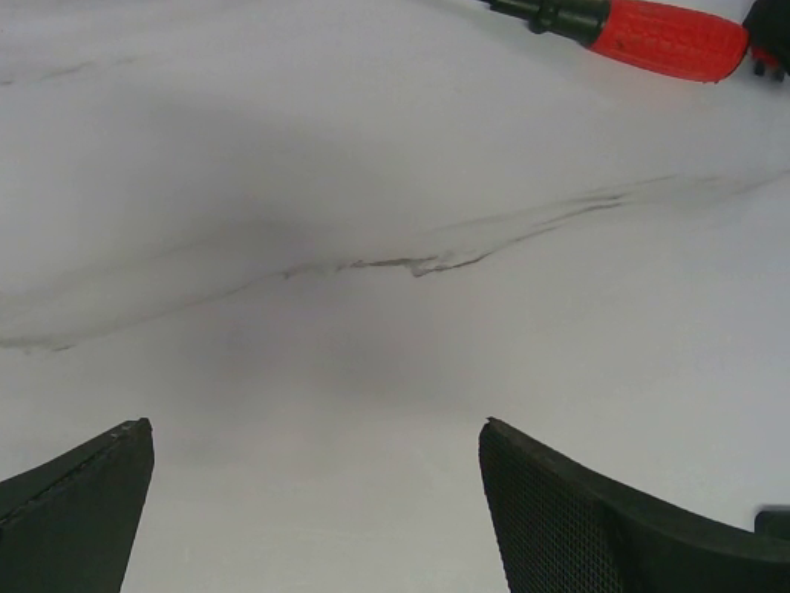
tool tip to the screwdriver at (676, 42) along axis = 151 mm
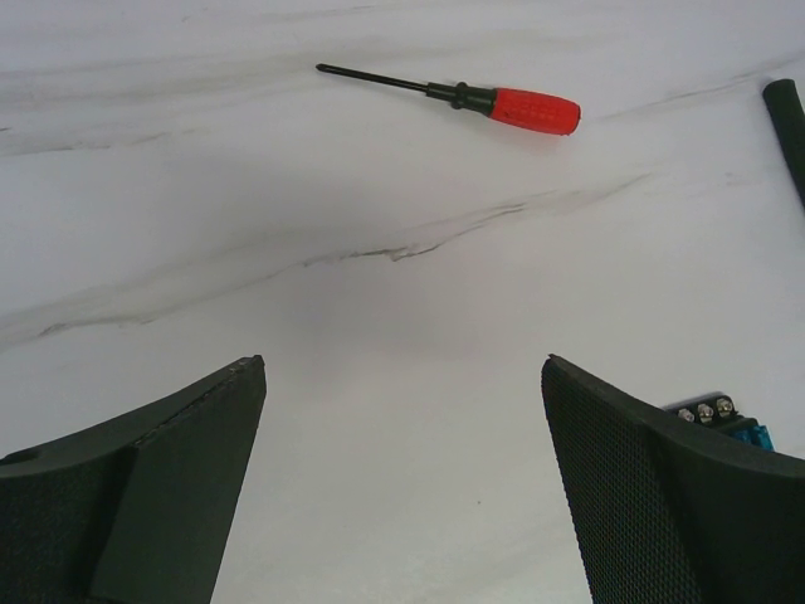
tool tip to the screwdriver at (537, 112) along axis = 206 mm
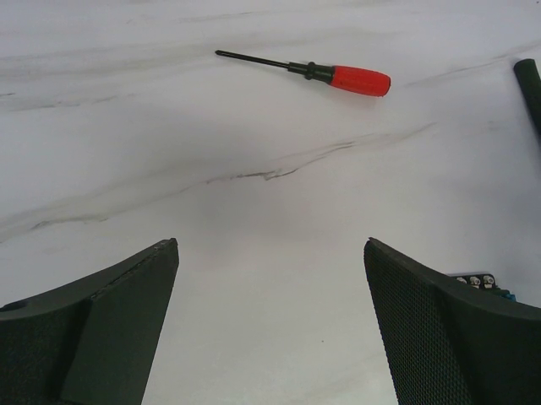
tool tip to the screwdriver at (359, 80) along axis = 205 mm
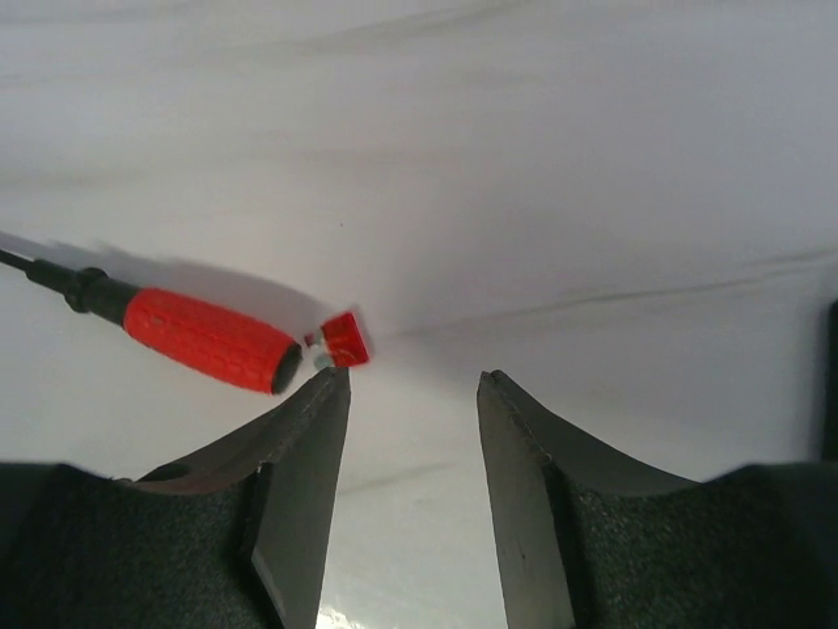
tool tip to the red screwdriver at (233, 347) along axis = 16 mm
